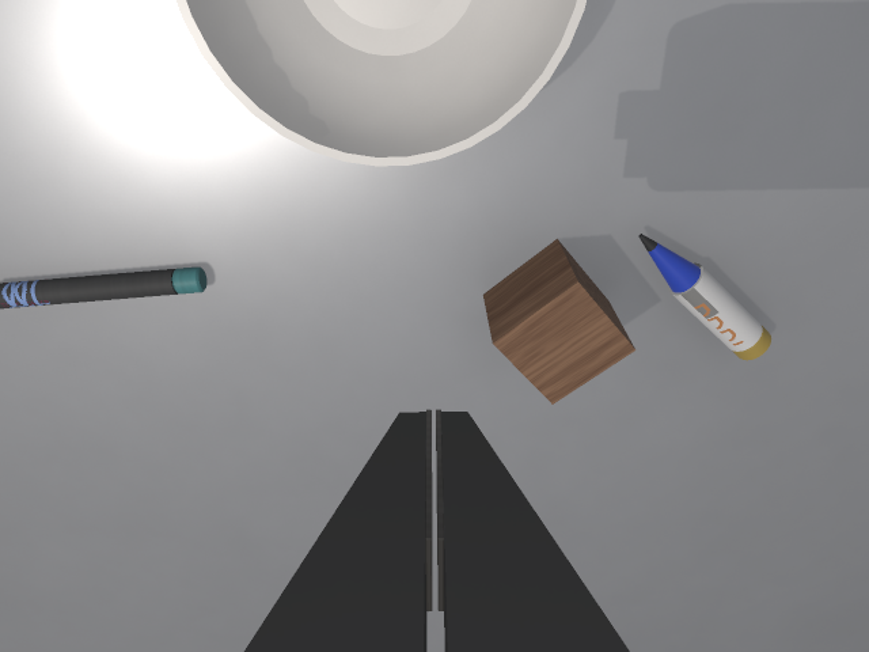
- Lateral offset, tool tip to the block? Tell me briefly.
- It comes to 4.8 centimetres right.
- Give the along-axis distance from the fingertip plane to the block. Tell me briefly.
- Roughly 12.0 centimetres.
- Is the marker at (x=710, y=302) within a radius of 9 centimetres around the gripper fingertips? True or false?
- false
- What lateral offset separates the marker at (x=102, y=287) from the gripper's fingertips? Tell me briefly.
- Maybe 14.1 centimetres left.
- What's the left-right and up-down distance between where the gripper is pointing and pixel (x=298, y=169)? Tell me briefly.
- It needs 5.5 centimetres left and 1.4 centimetres up.
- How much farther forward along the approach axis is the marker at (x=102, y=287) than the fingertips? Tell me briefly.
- Around 14.7 centimetres to go.
